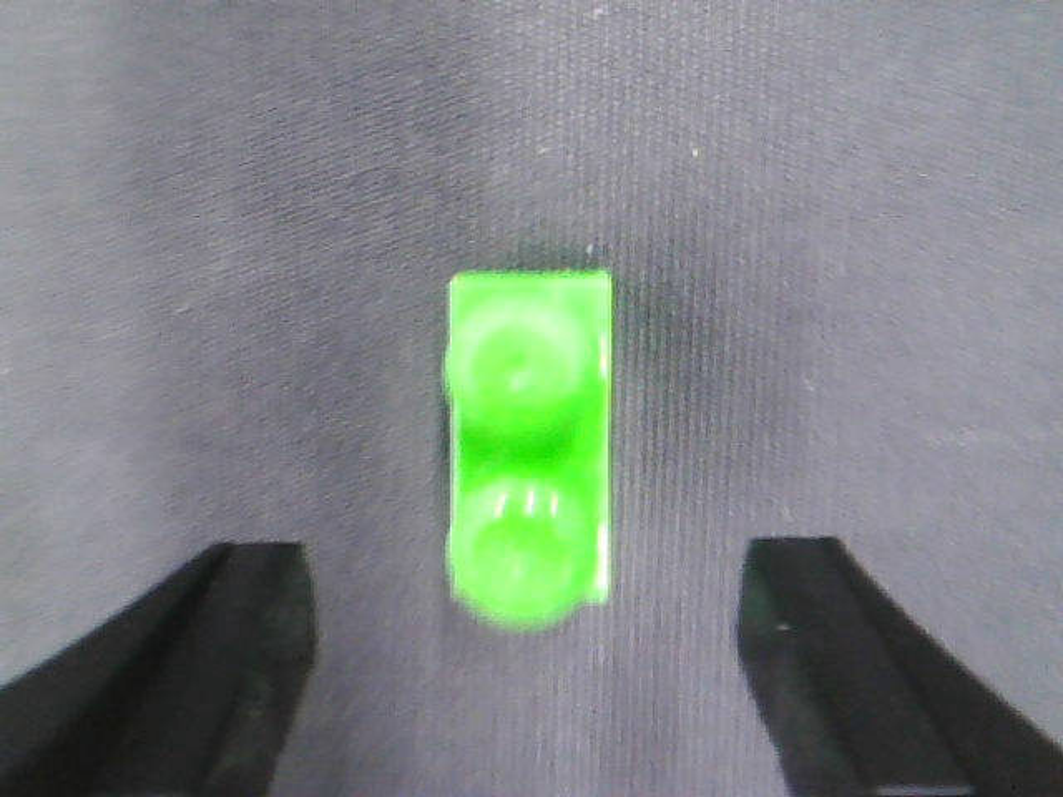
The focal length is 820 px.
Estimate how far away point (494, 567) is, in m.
0.14
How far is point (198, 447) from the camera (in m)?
0.19
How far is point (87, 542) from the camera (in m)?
0.20
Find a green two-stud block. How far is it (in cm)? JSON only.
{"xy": [527, 449], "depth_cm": 14.3}
